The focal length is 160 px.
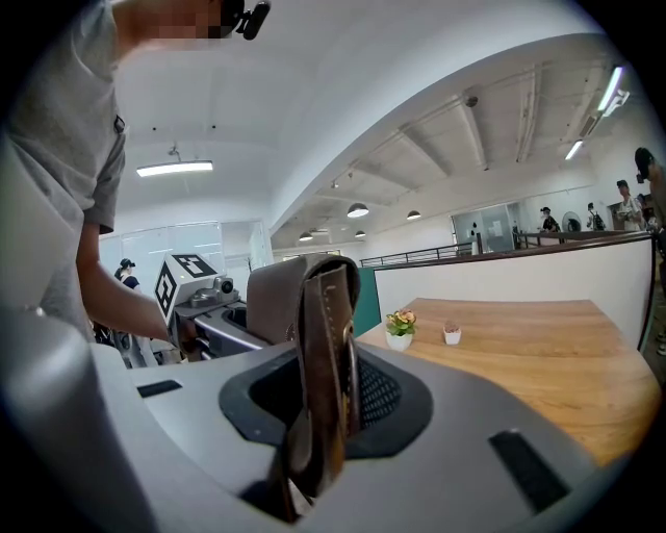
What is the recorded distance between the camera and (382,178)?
440.6 centimetres

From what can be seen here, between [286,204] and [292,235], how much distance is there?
3309 millimetres

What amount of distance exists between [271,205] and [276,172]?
764 millimetres

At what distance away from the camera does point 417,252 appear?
19.427 feet

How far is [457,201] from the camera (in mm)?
4671

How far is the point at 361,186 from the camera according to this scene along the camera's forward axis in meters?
4.67

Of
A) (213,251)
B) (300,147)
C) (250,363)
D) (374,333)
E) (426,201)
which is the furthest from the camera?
(426,201)

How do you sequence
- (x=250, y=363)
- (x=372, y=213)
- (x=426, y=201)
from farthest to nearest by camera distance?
(x=372, y=213) > (x=426, y=201) > (x=250, y=363)

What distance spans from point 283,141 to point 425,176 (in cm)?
468.1

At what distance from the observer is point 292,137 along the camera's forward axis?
7.134ft

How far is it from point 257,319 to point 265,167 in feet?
12.85

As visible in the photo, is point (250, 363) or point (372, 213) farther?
point (372, 213)

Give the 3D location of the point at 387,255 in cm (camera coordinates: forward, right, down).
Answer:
(665.5, 233.7, -35.9)

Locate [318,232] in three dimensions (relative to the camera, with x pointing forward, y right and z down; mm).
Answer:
(6208, -610, -1250)

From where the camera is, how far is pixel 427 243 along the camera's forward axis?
5.69 metres

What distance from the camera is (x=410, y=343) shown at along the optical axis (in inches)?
19.11

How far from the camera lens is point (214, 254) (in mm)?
2863

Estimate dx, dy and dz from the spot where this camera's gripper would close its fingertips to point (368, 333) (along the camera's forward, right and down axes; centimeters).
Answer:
(54.1, 15.9, 25.4)

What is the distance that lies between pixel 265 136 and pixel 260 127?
238 mm

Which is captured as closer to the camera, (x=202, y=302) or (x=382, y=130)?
(x=202, y=302)

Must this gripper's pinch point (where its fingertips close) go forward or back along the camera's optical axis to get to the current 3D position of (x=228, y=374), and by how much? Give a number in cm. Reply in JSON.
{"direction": "back", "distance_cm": 5.6}

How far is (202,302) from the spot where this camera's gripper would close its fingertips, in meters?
0.16

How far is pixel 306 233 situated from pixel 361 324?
489.6 cm

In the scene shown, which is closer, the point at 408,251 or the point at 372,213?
the point at 408,251

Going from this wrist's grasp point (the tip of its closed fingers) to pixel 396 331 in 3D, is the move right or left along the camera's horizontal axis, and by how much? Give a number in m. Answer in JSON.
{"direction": "right", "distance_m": 0.207}

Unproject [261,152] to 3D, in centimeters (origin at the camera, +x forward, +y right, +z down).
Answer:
(259.8, -145.0, -223.1)

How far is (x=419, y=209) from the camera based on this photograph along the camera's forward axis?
5591 mm
